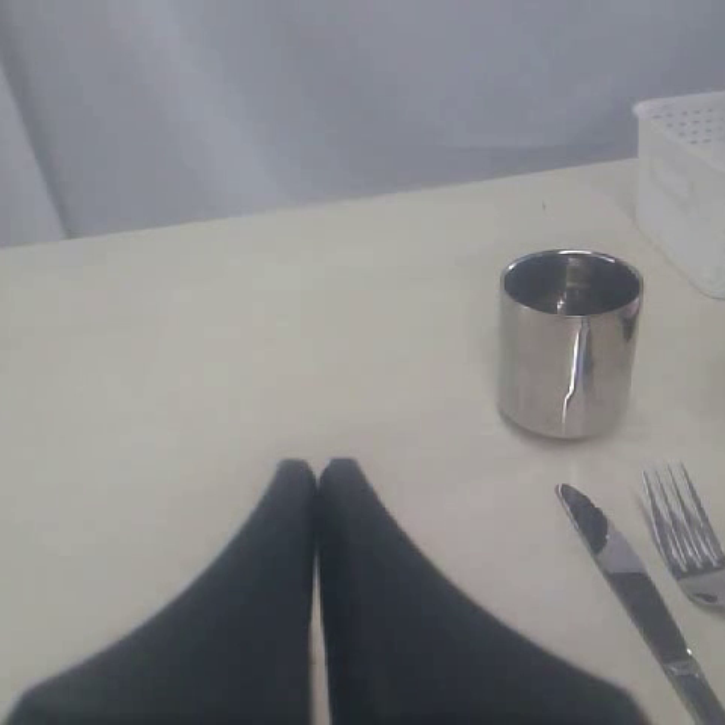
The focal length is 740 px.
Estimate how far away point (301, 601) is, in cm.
7.5
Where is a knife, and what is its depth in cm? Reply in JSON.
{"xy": [615, 558], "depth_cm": 31.0}
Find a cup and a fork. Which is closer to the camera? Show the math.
Cup: pixel (568, 301), depth ≈ 38.2 cm
Fork: pixel (681, 529), depth ≈ 32.0 cm
Depths: 32.0 < 38.2
Closer: fork
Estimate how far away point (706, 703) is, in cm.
25.7
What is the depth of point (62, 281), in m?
0.59
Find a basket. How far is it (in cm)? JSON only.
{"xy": [722, 174], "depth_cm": 42.3}
